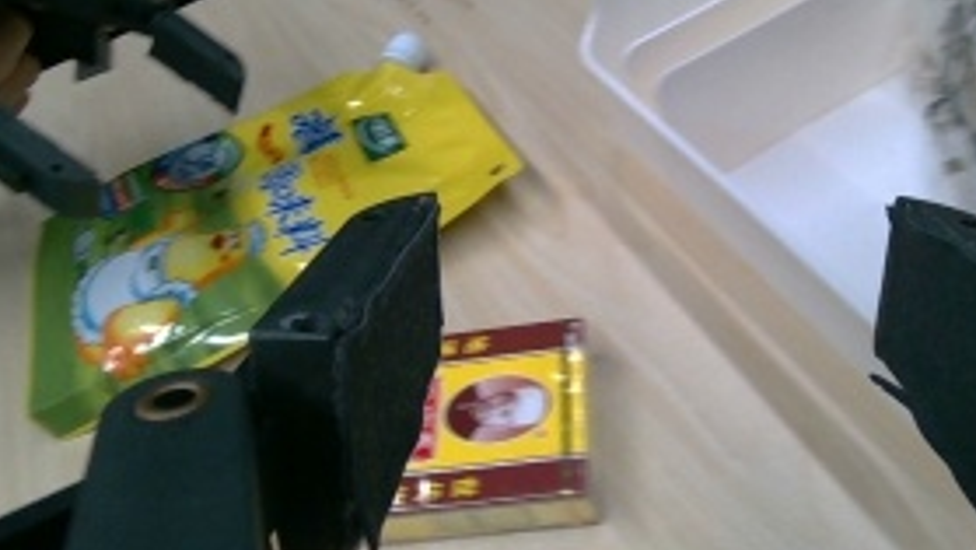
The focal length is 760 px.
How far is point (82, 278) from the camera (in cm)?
30.9
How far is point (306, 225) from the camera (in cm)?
31.1
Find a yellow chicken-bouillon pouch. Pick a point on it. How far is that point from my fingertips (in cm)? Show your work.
Where the fingertips would meet: pixel (647, 233), depth: about 11.2 cm
Yellow chicken-bouillon pouch: pixel (162, 275), depth: about 30.0 cm
Ahead = object depth - fingertip depth = 30.0 - 11.2 = 18.8 cm
Right of the fingertips: about -17.7 cm
Down from the fingertips: about 2.8 cm
Total distance = sqrt(ahead^2 + right^2 + down^2) = sqrt(18.8^2 + (-17.7)^2 + 2.8^2) = 26.0 cm
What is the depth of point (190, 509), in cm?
5.3
